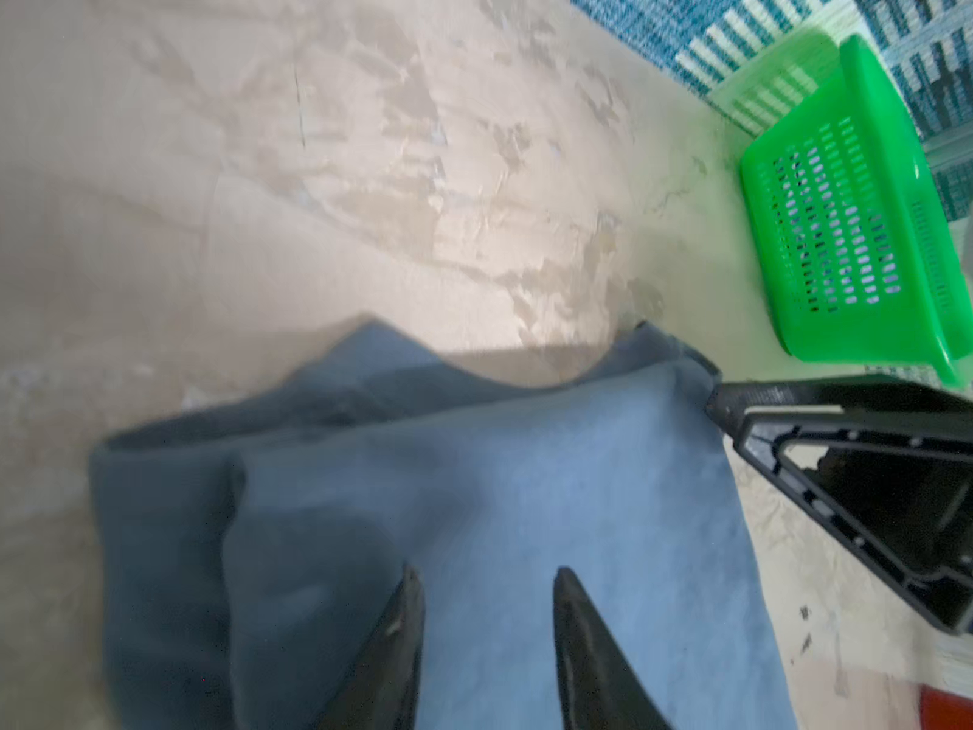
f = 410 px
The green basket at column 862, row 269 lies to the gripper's right.
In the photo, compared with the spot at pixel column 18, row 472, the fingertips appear lower.
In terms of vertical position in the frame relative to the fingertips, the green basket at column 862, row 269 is further up.
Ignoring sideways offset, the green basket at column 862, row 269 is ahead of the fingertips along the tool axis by 23.3 cm.
